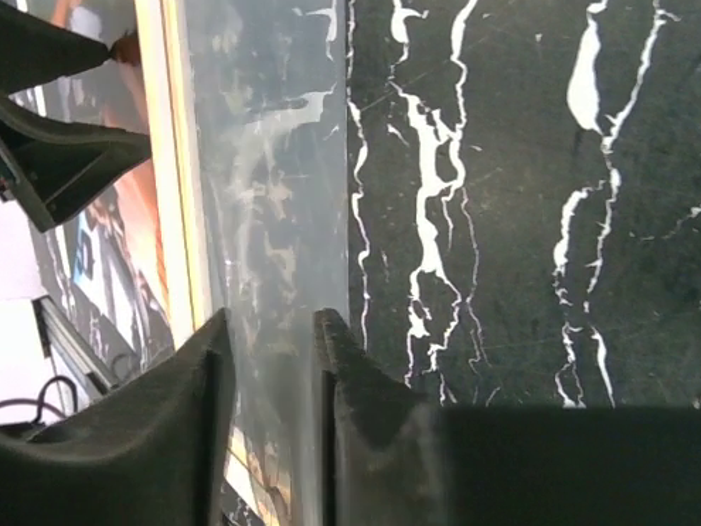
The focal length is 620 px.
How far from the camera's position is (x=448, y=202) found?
0.209 meters

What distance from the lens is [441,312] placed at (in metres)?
0.226

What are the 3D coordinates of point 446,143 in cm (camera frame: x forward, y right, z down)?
(20.3, 3.1, -3.9)

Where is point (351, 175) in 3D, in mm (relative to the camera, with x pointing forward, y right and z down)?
(244, 0, -35)

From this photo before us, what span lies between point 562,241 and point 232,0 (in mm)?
188

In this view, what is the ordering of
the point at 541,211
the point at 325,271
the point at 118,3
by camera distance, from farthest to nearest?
1. the point at 118,3
2. the point at 325,271
3. the point at 541,211

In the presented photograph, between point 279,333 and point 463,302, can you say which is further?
point 279,333

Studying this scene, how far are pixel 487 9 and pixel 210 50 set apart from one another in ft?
0.559

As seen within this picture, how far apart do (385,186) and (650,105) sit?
0.326ft

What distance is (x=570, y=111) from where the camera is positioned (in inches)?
6.60

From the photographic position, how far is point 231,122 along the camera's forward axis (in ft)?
1.001

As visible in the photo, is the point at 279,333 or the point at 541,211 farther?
the point at 279,333

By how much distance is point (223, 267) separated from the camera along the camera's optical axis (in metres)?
0.356

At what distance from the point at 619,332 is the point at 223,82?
21.7cm

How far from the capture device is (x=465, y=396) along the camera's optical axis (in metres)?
0.228

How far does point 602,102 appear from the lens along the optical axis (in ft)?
0.526

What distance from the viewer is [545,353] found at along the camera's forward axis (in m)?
0.196
